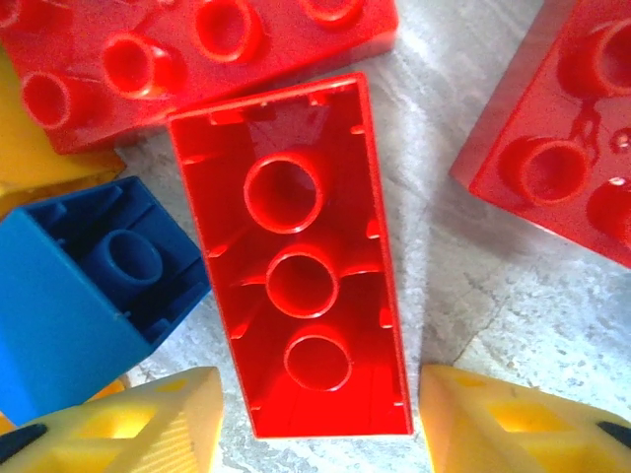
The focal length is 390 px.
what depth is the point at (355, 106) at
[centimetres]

7.4

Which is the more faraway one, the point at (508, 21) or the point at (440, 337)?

point at (440, 337)

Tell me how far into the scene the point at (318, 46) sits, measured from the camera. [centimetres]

6.2

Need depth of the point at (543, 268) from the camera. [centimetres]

8.0

